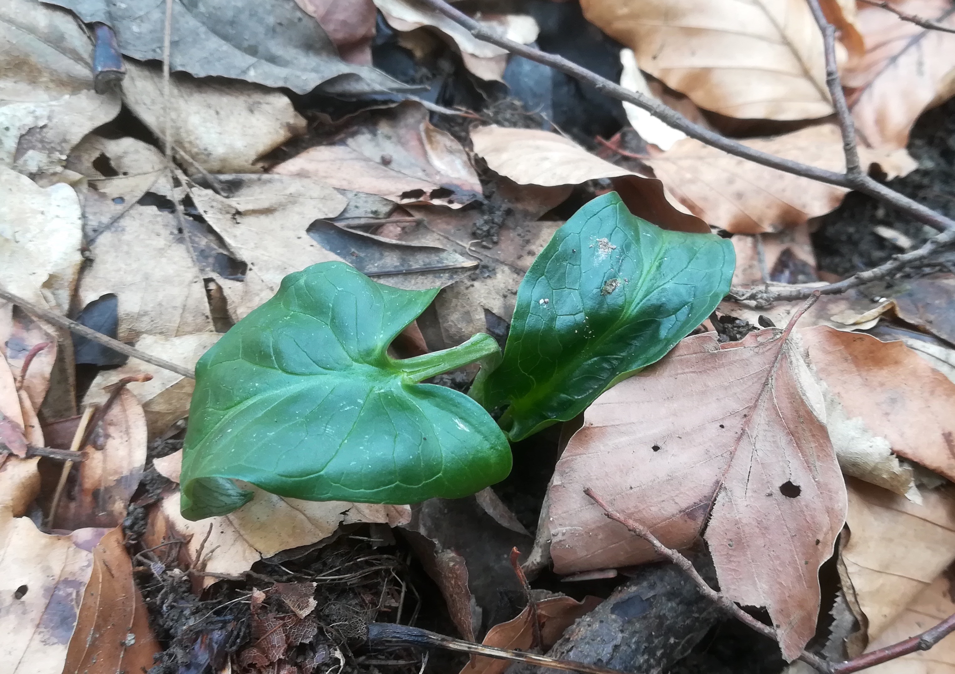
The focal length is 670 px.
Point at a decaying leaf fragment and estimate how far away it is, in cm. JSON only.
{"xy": [712, 472], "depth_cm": 13.1}
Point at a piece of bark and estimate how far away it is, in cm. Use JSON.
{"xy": [640, 621], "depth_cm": 12.7}
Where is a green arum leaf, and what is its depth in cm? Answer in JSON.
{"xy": [333, 403], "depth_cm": 12.8}
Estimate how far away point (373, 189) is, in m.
0.178
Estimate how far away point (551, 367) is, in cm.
14.5
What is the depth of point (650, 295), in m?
0.142
